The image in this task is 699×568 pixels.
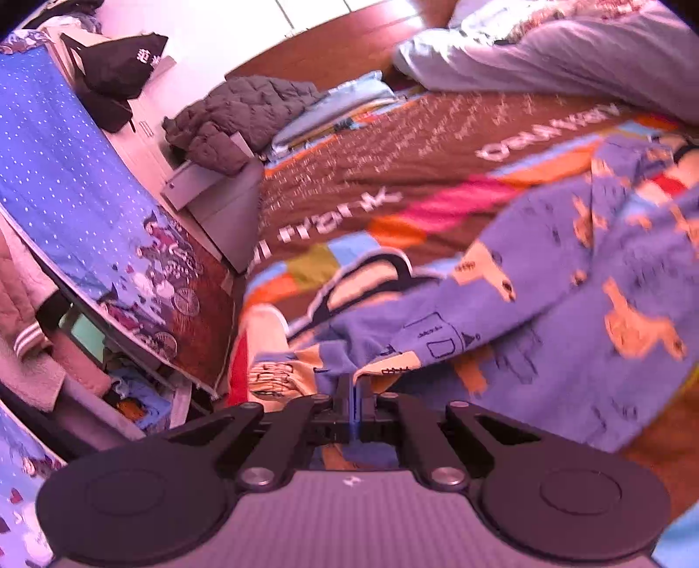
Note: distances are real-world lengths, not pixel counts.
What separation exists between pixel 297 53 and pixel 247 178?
84.1 centimetres

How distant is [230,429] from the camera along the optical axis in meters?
0.08

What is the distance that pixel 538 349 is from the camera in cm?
19.7

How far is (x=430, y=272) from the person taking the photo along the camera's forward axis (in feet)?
1.07

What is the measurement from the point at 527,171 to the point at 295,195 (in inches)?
19.04

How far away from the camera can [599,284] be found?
8.05 inches

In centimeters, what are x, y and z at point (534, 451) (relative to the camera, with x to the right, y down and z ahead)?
(4.3, 3.5, 6.2)

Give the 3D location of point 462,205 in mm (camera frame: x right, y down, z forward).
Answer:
(145, -129, 399)

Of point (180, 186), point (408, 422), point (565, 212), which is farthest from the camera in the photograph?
point (180, 186)

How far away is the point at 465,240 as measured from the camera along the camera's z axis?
34.7 cm

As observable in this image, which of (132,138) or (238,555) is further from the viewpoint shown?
(132,138)

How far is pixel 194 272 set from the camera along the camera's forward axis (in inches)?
37.96

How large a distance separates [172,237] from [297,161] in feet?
1.64

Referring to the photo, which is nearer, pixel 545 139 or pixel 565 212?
pixel 565 212

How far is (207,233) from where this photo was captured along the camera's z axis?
4.625 ft

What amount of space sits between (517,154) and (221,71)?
5.742ft

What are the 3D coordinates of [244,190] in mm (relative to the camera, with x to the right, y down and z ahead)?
(-470, -490, 1300)

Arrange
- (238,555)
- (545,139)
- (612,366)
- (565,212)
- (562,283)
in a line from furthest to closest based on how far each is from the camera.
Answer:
(545,139) > (565,212) > (562,283) > (612,366) > (238,555)

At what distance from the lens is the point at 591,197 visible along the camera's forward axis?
0.26m

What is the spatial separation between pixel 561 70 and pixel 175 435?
36.84 inches

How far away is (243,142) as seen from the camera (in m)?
1.15

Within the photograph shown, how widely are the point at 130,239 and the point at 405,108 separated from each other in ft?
3.36

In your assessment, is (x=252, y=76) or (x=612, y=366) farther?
(x=252, y=76)
